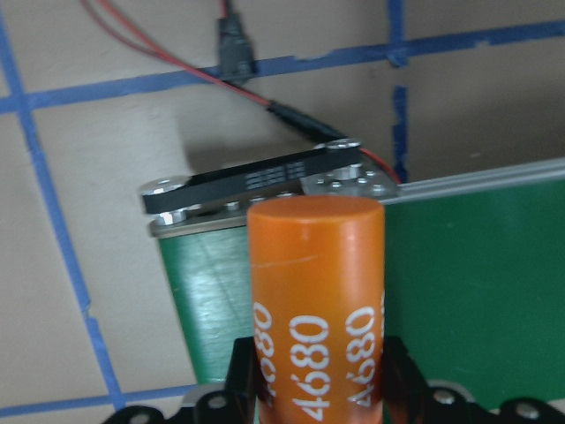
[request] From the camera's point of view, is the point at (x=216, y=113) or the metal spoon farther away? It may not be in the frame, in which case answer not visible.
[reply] not visible
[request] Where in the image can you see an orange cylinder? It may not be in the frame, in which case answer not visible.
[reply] (x=313, y=291)
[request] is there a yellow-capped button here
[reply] No.
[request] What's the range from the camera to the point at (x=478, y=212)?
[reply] About 8.4 inches.
